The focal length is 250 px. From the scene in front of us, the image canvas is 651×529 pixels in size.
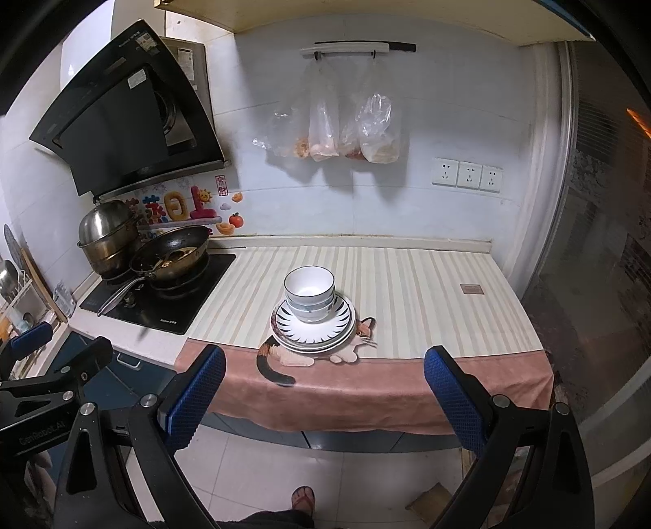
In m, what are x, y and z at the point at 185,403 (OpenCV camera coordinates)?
(-0.051, 0.048, 0.074)

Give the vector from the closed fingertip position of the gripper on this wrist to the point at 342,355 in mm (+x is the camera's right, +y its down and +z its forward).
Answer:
(40, 141, 410)

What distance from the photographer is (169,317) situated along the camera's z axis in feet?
2.12

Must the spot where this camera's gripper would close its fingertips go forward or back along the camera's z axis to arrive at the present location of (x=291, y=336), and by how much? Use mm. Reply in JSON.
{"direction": "forward", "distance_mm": 430}

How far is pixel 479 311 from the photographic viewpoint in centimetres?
60.3

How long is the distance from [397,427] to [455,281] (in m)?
0.46

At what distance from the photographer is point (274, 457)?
0.93 metres

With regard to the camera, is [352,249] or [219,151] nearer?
[219,151]

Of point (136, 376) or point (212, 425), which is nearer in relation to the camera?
point (136, 376)

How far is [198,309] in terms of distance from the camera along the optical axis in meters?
0.68

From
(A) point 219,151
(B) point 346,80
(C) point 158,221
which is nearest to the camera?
(B) point 346,80

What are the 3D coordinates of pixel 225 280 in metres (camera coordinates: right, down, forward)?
(-0.325, 0.020, 0.783)

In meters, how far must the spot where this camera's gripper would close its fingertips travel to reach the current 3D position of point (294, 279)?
0.46

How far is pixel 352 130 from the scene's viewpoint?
60.7cm

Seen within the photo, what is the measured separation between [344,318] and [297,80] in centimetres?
68.2

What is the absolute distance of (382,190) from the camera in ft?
2.53

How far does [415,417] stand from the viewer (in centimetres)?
48.1

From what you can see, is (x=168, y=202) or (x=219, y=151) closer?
(x=219, y=151)

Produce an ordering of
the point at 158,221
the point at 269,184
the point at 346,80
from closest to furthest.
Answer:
the point at 346,80
the point at 269,184
the point at 158,221

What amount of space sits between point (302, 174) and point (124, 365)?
92.2 cm

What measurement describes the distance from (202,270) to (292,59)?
0.71 metres

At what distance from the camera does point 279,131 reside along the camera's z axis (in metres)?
0.62

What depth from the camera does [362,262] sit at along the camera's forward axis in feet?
2.71

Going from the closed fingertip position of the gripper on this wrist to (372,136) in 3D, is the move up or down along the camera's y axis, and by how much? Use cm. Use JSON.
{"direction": "up", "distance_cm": 37.8}

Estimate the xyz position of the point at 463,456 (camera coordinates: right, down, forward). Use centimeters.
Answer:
(65.8, 85.8, 82.0)

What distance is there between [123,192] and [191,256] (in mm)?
580

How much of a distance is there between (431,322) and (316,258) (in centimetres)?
43.8
